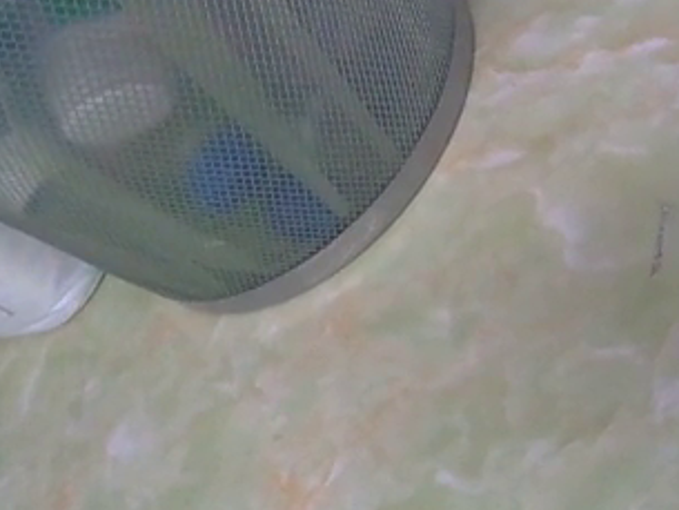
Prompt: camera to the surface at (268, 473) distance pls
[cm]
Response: roughly 34.6 cm

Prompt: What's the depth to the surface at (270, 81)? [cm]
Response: roughly 30.4 cm

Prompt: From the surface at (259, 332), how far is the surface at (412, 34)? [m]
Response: roughly 0.145 m

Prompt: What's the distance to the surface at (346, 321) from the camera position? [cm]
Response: roughly 35.8 cm

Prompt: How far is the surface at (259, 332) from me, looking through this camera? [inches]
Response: roughly 15.3 in

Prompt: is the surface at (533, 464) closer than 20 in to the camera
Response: yep

